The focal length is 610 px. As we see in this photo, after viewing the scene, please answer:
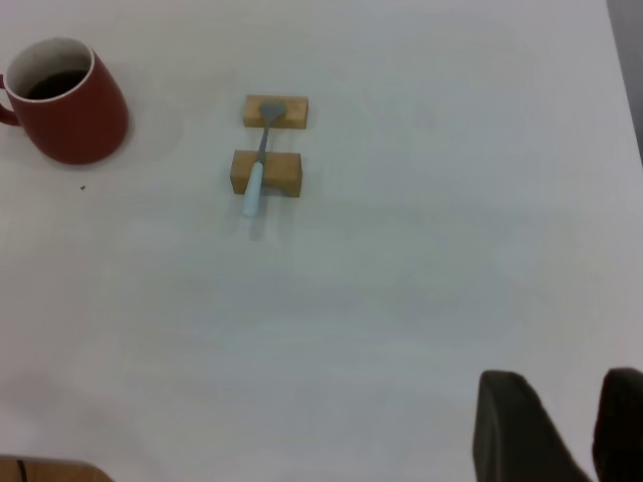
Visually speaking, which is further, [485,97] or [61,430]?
[485,97]

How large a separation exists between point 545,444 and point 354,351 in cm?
38.9

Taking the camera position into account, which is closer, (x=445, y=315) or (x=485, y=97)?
(x=445, y=315)

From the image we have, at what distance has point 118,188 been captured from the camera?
1.834 feet

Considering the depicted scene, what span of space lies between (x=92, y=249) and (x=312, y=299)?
19.5 cm

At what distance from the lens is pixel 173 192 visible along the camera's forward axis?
0.556 m

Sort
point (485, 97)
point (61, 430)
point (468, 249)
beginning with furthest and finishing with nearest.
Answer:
point (485, 97), point (468, 249), point (61, 430)

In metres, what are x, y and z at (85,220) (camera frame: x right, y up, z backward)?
(-0.203, 0.023, -0.542)

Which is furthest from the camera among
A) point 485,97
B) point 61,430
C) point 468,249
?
point 485,97

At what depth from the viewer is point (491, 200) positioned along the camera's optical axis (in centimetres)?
54.9

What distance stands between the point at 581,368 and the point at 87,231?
0.421m

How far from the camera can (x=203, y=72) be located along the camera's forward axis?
62.8cm

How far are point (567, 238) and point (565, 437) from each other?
6.71 inches

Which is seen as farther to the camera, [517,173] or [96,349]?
[517,173]

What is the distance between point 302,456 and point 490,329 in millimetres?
177

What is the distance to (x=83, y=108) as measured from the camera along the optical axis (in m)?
0.522

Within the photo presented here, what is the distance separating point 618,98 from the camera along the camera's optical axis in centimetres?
60.6

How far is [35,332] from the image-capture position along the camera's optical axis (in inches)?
19.32

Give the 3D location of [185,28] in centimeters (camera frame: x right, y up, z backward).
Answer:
(-14.0, 23.4, -65.9)

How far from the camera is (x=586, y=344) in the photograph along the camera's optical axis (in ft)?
1.581

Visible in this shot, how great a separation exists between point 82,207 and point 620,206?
47.7 cm

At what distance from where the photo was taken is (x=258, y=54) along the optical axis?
640 mm

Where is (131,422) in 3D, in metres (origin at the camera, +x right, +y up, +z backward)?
(-0.137, -0.130, -0.455)
